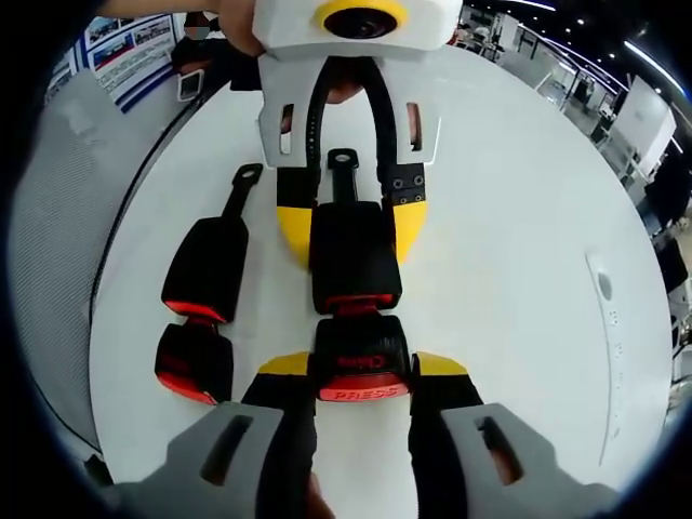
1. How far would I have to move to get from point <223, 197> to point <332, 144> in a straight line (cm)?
around 12.7 cm
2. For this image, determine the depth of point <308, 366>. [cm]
around 9.3 cm
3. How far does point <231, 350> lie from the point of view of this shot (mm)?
around 123 mm
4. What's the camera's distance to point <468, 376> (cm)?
around 7.6 cm
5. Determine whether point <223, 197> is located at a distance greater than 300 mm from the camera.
nope
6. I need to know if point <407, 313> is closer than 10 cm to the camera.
nope
